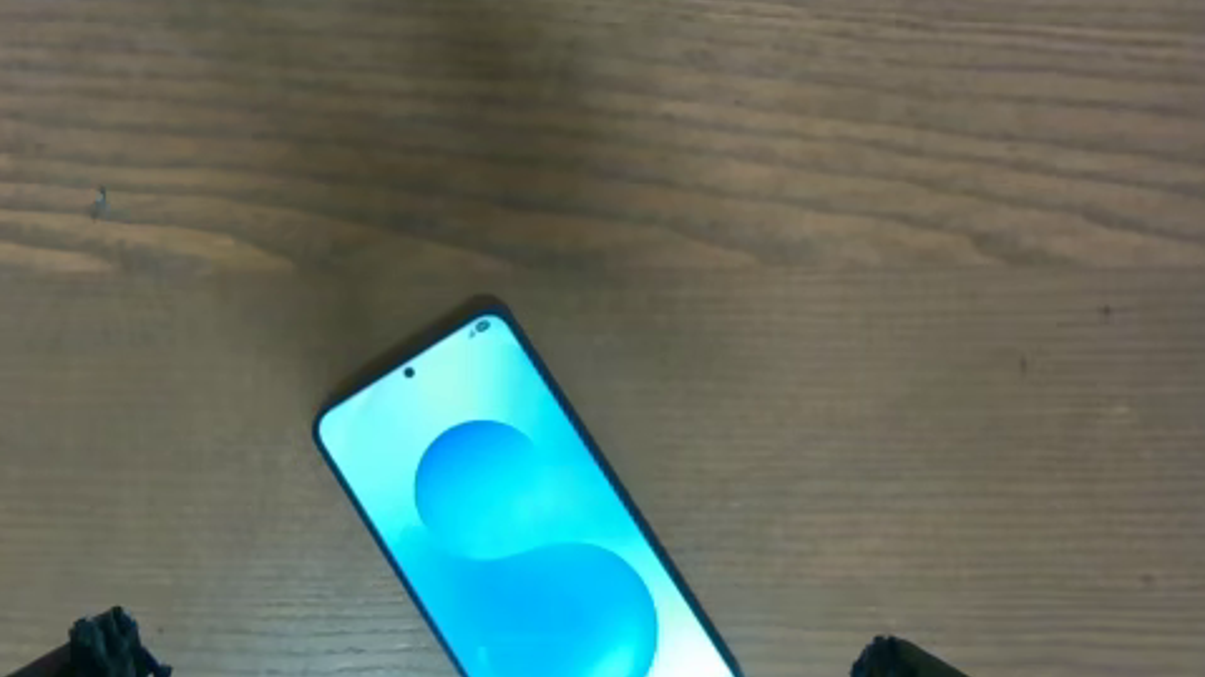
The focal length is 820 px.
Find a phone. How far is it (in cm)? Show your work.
Location: (569, 622)
Edge pixels: (430, 627), (630, 500)
Span in the image = √((630 − 430)² + (627 − 500)²) = 237 px
Real span ≈ 7.5 cm
Distance from the camera = focal length × real span ÷ span in the image = 820 × 7.5 ÷ 237 = 25.9 cm
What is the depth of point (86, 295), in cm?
27.1
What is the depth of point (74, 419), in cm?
26.6
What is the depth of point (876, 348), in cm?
28.5
